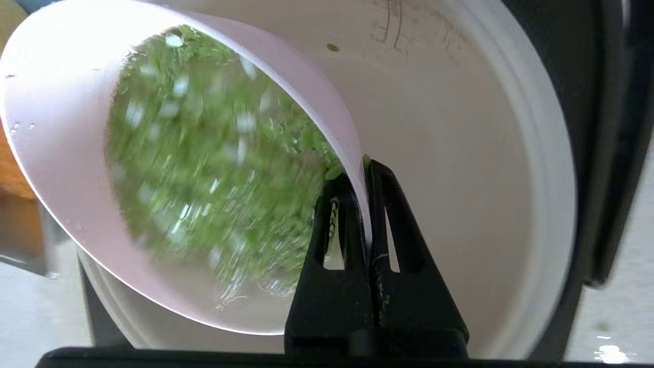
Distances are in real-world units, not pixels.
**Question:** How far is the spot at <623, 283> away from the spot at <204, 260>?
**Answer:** 0.341 m

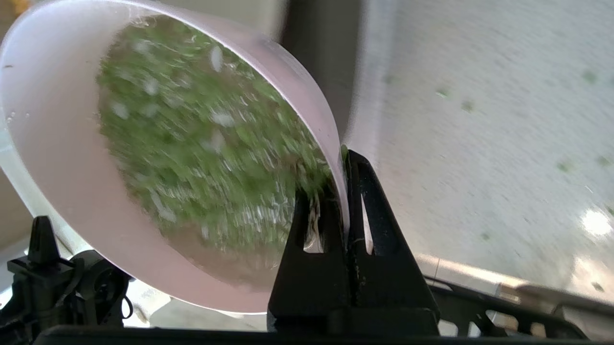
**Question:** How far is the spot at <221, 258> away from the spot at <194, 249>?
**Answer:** 0.019 m

